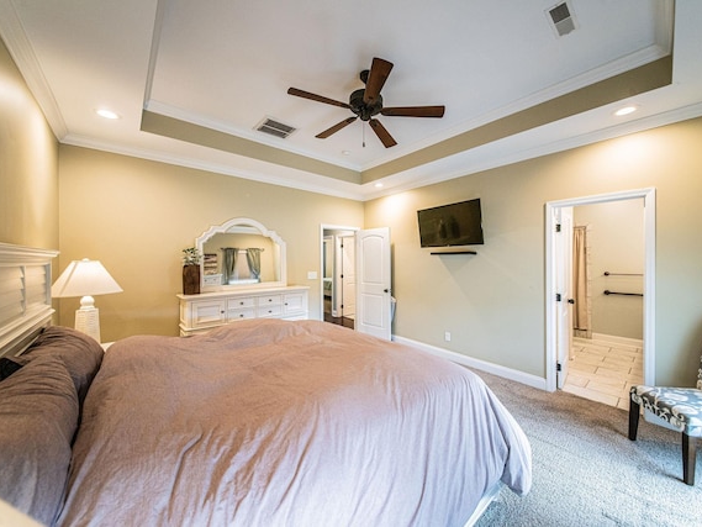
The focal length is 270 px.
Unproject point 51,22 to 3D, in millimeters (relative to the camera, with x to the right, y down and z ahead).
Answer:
(-1550, -1250, 1481)

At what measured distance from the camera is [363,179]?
169 inches

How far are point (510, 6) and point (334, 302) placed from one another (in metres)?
5.86

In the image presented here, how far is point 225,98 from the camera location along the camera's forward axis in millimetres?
2559

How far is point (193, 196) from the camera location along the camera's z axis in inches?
133

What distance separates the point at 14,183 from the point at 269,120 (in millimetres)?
1960

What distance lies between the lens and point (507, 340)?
315 centimetres

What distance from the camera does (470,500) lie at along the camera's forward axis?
1.35m

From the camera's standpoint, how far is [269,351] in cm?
184

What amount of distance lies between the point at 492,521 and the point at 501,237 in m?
2.66

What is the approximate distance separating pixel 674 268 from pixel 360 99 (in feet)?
9.62

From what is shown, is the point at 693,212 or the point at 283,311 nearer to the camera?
the point at 693,212

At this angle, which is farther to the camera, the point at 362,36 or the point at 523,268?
the point at 523,268

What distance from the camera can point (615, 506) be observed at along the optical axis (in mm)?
1512

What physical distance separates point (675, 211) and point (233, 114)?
4.09 metres

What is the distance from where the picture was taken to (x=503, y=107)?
260cm

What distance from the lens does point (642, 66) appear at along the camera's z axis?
191 cm

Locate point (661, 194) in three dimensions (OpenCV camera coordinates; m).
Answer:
(2.65, -0.59, 2.21)

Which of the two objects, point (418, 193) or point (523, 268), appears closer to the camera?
point (523, 268)

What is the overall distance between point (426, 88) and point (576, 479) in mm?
3126

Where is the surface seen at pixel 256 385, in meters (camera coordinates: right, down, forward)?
(-0.46, 0.59, 1.34)

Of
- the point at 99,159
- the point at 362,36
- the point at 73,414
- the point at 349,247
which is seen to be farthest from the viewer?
the point at 349,247

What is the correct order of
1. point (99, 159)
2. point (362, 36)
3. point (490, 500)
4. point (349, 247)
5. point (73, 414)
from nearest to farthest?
point (73, 414) < point (490, 500) < point (362, 36) < point (99, 159) < point (349, 247)
